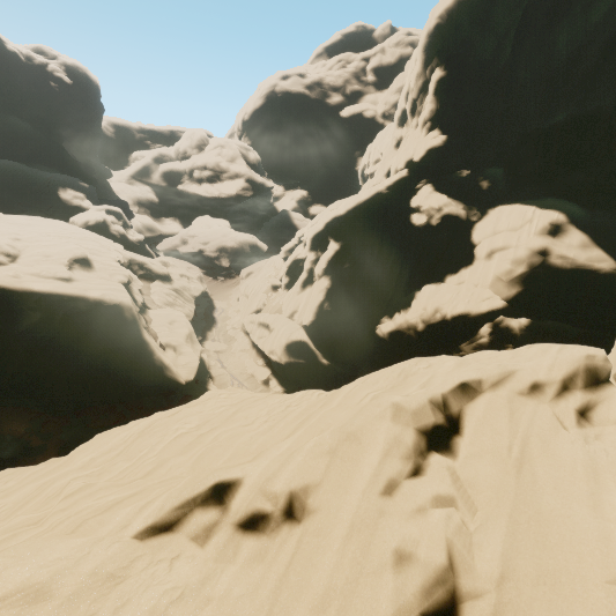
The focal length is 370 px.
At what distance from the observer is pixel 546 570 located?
17.5 ft

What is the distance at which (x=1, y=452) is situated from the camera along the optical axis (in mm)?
24682

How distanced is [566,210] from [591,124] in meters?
12.2

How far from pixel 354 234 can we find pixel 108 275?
2254 centimetres

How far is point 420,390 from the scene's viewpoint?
27.0 ft

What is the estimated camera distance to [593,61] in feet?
103

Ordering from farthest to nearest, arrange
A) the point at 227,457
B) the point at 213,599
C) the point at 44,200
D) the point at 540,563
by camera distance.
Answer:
1. the point at 44,200
2. the point at 227,457
3. the point at 213,599
4. the point at 540,563

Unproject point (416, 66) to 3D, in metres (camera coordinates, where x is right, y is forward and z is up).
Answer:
(10.72, 37.10, 23.73)

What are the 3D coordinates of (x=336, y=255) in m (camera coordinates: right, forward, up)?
(2.73, 34.89, 4.83)

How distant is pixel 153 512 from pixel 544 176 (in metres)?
40.0

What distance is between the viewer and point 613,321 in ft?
85.1

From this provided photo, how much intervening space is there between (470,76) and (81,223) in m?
47.0

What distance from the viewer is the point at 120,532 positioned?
712 cm

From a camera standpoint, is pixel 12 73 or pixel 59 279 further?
pixel 12 73

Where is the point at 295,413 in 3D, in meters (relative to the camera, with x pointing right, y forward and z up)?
(-0.40, 11.71, -3.37)

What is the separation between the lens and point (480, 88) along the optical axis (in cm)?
3426

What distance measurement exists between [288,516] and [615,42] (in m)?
42.4

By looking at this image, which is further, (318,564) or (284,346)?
(284,346)

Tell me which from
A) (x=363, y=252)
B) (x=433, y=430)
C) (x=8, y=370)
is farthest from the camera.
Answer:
(x=363, y=252)

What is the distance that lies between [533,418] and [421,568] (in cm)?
400

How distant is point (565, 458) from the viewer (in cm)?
687

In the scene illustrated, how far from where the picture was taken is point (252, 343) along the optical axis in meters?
41.9

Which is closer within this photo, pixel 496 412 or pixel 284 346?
pixel 496 412
